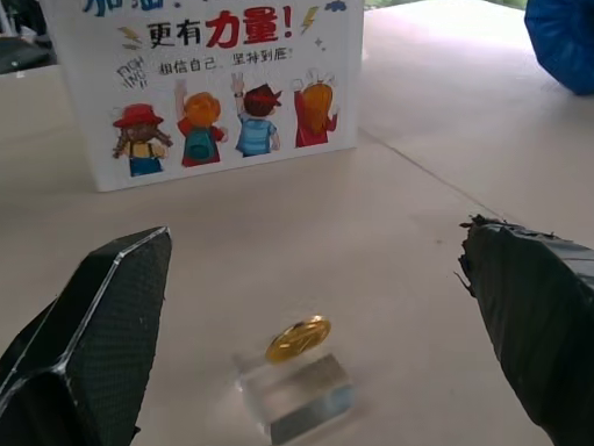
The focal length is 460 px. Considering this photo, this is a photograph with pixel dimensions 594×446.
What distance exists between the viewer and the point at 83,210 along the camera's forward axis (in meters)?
0.255

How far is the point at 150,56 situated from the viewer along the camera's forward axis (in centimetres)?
23.4

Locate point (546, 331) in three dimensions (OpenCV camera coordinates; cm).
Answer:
(3.9, 1.7, 7.5)

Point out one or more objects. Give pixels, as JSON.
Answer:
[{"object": "small clear holder", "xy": [299, 397]}]

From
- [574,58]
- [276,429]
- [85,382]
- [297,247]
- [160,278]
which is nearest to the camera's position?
[85,382]

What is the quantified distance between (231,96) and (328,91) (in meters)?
0.059

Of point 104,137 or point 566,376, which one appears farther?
point 104,137

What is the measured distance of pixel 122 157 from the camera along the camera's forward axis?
0.254 meters

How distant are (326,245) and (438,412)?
0.096m

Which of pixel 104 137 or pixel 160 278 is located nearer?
pixel 160 278

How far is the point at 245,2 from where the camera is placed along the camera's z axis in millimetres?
238

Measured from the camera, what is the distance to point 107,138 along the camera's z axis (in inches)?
9.71

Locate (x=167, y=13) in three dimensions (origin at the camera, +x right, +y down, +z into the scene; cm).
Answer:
(-6.6, -10.8, 22.8)

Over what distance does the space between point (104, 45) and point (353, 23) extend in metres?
0.138

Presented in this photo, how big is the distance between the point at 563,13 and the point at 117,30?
0.304m

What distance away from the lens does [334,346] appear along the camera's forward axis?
174 mm

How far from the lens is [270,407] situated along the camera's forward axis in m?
0.156

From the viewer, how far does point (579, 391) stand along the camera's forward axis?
0.228 ft
